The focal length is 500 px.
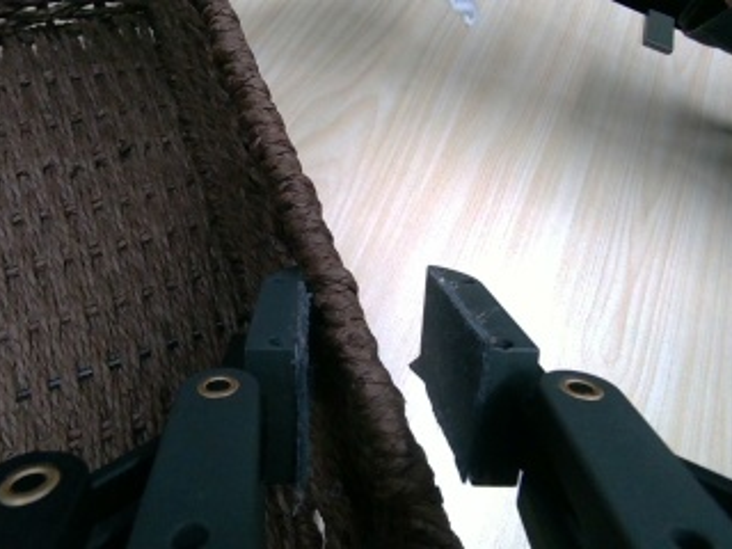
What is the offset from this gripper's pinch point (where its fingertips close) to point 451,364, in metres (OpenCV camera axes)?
(0.015, 0.009, -0.024)

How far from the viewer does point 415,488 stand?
81 millimetres

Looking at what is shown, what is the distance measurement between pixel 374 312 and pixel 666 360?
14.6 cm

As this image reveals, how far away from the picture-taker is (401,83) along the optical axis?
0.999 feet

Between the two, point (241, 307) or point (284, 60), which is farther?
point (284, 60)

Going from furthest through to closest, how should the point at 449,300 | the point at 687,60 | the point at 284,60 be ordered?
the point at 687,60
the point at 284,60
the point at 449,300

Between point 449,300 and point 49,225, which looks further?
point 49,225

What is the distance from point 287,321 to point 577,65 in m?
0.34

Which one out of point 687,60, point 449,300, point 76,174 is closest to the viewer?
point 449,300

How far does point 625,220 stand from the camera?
28.9 centimetres

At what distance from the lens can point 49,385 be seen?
17.2 cm

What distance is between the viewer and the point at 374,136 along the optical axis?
0.28 meters

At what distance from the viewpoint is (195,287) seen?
0.20m

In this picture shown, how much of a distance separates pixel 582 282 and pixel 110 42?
27.2cm

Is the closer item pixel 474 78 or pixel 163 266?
pixel 163 266

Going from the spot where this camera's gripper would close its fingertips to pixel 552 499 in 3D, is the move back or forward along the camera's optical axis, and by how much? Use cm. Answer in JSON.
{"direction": "back", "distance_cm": 4.4}

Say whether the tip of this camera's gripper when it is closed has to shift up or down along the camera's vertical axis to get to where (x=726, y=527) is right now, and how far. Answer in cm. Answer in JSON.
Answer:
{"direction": "down", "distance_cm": 1.7}

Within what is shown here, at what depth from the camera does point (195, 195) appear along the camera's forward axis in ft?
0.72

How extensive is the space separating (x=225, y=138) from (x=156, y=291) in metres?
0.07

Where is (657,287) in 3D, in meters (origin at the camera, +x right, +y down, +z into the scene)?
(0.152, 0.007, 0.272)

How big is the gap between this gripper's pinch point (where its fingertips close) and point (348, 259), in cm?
12.7

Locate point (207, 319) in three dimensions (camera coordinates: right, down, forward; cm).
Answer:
(-6.5, 1.8, 19.9)

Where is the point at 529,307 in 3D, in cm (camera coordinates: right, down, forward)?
(7.9, 1.6, 25.0)

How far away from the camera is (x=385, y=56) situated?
313 mm

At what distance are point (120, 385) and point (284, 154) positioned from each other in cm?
11.4

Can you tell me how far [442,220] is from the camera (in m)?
0.26

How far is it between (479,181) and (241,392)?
23.6cm
